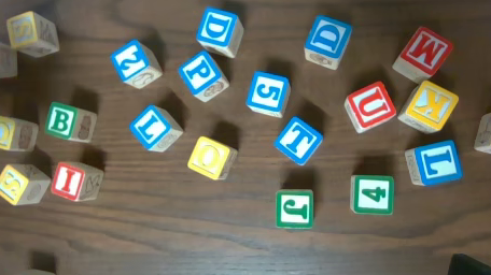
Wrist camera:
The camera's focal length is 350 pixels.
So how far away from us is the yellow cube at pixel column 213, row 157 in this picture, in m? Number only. 0.298
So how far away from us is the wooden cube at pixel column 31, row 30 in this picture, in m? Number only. 0.329
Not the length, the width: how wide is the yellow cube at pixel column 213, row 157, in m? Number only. 0.035
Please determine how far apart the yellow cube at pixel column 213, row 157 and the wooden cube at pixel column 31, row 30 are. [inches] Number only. 8.6
